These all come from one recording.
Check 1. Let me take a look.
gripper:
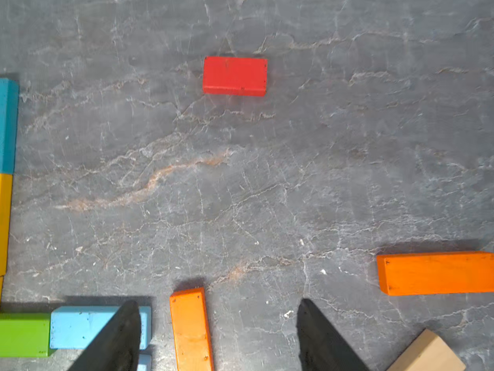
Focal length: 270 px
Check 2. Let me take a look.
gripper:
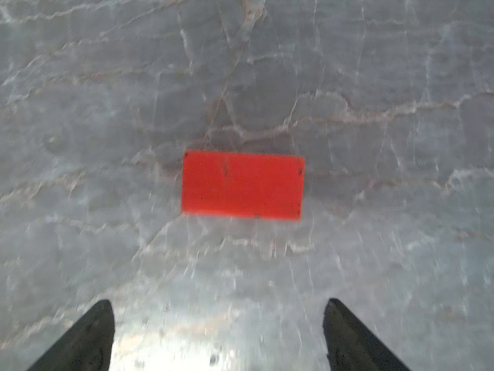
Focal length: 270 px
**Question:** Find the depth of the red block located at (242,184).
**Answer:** About 13.3 cm

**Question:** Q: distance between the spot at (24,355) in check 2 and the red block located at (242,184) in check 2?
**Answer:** About 15.8 cm

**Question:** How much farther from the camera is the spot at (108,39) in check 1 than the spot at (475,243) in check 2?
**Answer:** 9.8 cm

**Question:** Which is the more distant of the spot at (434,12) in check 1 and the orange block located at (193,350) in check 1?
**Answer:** The spot at (434,12) in check 1

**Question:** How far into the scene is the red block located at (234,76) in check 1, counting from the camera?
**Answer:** About 24.7 cm

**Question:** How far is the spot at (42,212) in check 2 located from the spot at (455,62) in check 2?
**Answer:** About 24.3 cm

